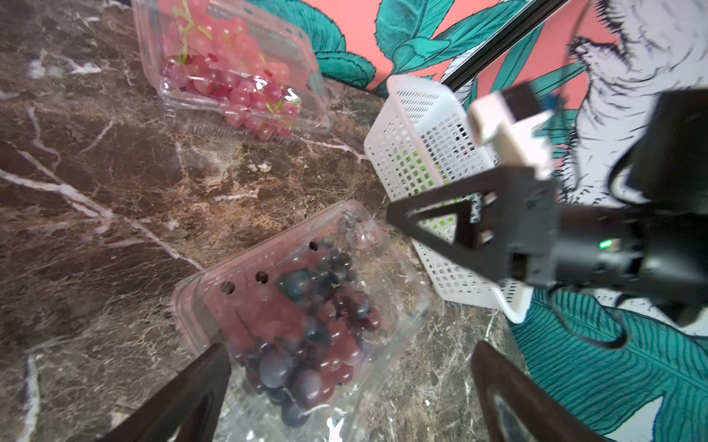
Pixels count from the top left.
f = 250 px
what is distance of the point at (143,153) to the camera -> 21.1 centimeters
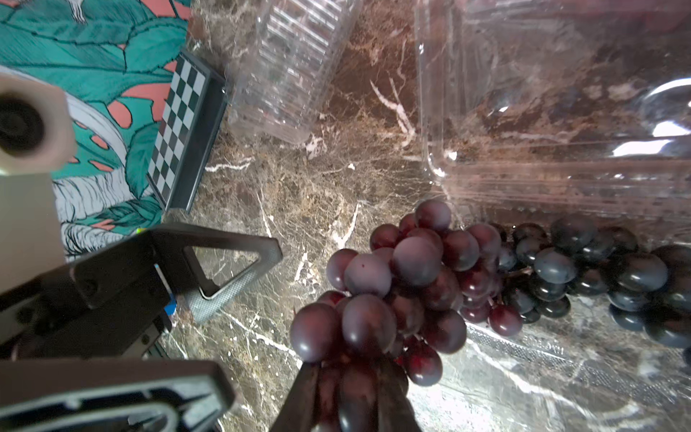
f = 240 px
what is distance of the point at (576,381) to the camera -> 17.0 centimeters
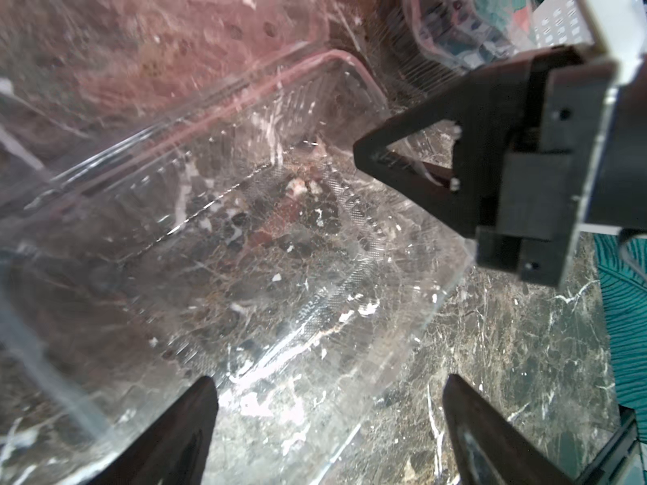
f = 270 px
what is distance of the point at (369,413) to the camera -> 20.3 centimeters
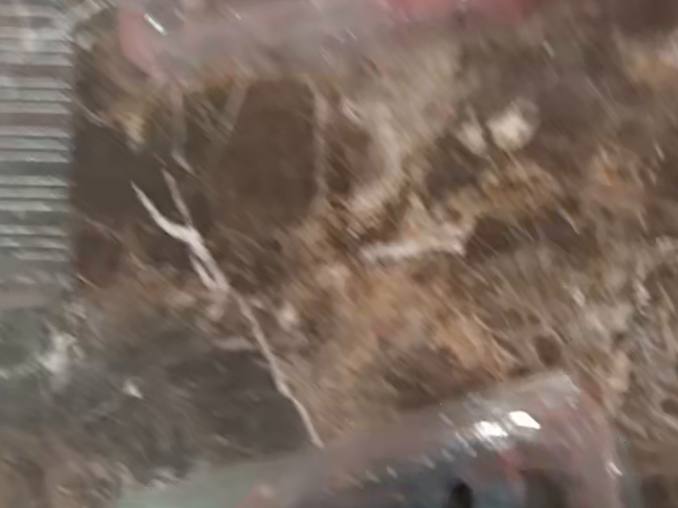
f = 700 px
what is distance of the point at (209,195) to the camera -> 31.2 centimeters
